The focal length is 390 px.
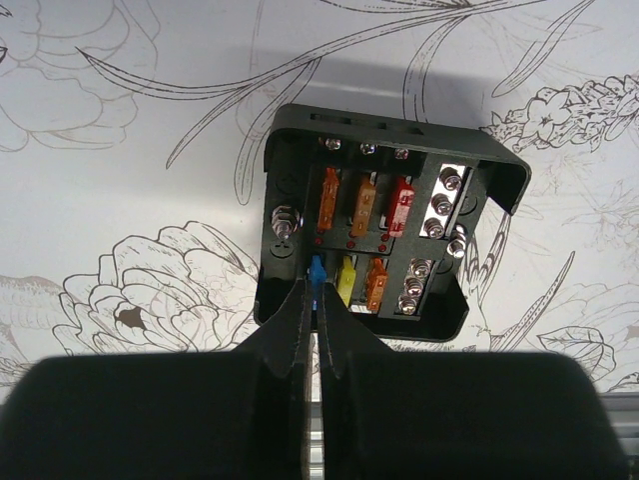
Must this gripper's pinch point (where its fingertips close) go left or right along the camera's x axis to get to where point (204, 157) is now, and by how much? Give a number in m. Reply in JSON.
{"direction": "left", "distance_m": 0.040}

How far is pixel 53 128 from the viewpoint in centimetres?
14.9

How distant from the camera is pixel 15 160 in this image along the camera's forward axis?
0.155m

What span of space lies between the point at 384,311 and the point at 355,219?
50 millimetres

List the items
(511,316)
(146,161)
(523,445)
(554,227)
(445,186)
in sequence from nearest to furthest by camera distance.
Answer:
(523,445), (445,186), (146,161), (554,227), (511,316)

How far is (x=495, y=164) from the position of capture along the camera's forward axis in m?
0.142

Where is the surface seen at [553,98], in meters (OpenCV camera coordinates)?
(0.089, -0.054, 0.148)

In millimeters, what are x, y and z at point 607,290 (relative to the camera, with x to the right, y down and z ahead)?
(150, 26, 202)

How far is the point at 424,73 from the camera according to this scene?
142mm

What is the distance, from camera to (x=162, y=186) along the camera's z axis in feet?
0.535

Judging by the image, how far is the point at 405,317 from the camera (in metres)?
0.171

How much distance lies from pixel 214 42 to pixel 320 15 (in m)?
0.038

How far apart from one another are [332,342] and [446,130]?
9.8 cm

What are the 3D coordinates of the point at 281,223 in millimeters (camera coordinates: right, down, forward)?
(-15, -7, 147)

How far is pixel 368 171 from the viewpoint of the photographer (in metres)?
0.136

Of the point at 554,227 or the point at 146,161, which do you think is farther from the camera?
the point at 554,227

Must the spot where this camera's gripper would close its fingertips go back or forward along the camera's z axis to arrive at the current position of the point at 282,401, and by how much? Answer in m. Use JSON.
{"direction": "back", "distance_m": 0.102}

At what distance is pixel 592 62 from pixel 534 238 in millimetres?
76

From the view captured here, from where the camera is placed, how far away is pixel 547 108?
0.491 ft

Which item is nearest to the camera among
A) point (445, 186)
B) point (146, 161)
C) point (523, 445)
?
point (523, 445)

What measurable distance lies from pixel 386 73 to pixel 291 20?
0.038 m

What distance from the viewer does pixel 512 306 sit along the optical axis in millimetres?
206

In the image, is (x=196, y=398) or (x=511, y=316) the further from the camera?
(x=511, y=316)

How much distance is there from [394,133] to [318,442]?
0.099 meters

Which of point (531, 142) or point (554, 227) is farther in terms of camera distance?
point (554, 227)

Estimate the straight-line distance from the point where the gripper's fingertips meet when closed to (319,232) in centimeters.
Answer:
2.2

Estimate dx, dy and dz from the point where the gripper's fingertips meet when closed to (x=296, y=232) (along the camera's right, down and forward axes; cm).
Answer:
(-0.3, -2.1, 0.4)
